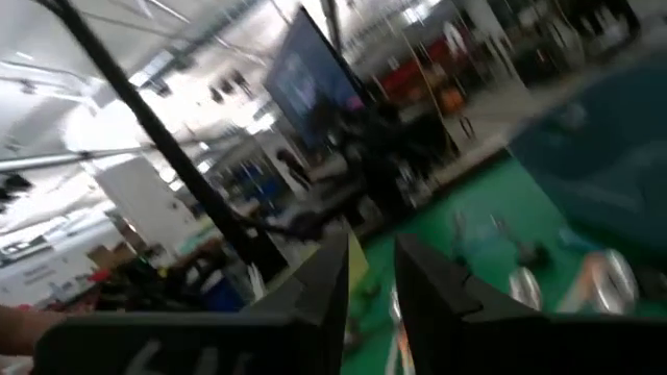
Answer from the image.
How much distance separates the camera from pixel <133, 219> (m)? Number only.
4.264
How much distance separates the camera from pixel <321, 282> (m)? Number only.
0.071
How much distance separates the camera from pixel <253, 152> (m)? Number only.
5.083
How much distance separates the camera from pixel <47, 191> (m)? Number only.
4.435
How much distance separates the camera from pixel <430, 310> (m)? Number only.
0.083
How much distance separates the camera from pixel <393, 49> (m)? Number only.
4.764
